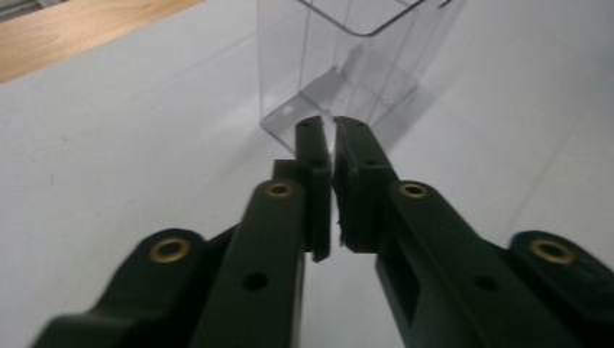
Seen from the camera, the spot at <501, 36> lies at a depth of 30.6 centimetres.
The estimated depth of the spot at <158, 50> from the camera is 24.5 centimetres.
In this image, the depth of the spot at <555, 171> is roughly 22.5 centimetres.
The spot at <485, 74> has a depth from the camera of 27.2 centimetres.
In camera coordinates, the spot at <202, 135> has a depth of 20.8 centimetres.
